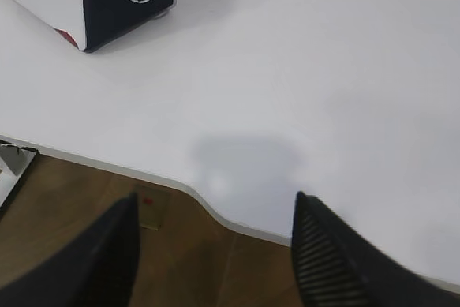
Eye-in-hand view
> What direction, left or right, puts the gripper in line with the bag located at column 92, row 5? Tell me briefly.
Left, I think.
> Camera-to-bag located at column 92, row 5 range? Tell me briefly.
Roughly 15.6 in from the viewpoint.
